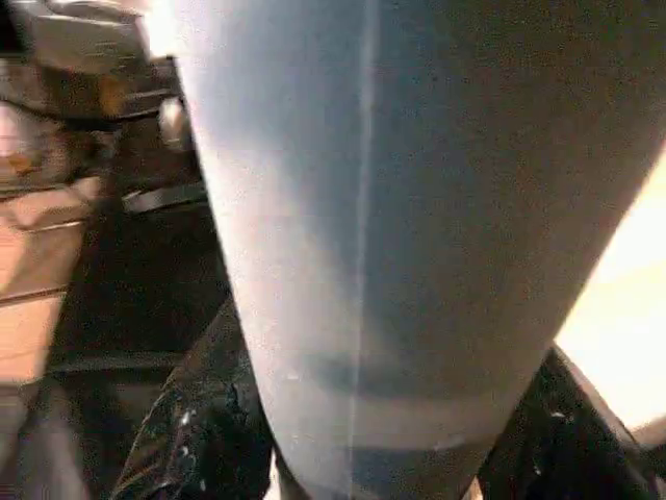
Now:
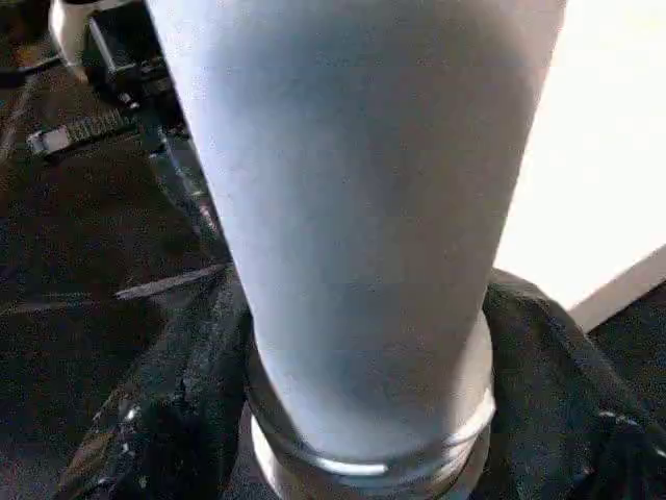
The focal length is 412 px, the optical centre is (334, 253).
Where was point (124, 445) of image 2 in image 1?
on the gripper
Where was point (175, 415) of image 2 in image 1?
on the gripper
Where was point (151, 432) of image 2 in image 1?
on the gripper
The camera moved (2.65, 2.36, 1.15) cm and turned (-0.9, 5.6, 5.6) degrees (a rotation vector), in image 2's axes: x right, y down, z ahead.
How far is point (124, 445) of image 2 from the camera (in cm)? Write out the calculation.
Same point in image 1: it moves with the camera, so can't triangulate
Depth ≈ 5.7 cm
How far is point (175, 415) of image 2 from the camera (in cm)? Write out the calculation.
Same point in image 1: it moves with the camera, so can't triangulate
Depth ≈ 6.1 cm
